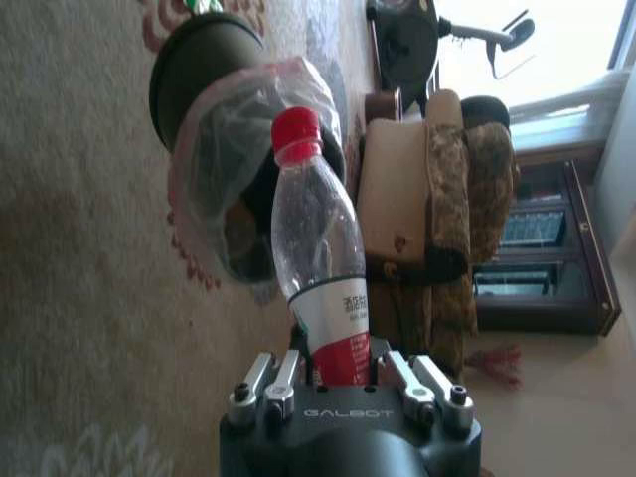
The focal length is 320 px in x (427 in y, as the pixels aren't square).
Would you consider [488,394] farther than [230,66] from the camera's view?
Yes

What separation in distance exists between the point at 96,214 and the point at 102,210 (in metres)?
0.011

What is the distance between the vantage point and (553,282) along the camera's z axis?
3.367m

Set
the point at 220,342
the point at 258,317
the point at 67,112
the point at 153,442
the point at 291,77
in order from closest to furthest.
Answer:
the point at 291,77 < the point at 67,112 < the point at 153,442 < the point at 220,342 < the point at 258,317

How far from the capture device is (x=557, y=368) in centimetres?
317.1

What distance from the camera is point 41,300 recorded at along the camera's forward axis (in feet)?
1.516

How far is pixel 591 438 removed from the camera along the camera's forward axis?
9.340 ft

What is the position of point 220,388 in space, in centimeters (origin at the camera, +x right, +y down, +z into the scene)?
(-25.8, 28.1, 82.1)

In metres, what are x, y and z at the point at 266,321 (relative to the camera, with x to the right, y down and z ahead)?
(-0.176, 0.194, 1.045)

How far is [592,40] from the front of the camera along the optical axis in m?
3.357

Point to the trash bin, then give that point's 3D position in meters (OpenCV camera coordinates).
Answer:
(224,180), at (-0.120, -0.057, 0.400)

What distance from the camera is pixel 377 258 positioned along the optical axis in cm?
171.8

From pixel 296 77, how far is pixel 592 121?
4570mm

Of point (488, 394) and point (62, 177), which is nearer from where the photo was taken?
point (62, 177)

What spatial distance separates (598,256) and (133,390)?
4.078 metres

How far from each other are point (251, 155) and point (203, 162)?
6.4cm

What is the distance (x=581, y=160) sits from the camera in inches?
147.51

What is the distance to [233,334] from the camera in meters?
0.880

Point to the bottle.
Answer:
(318, 258)
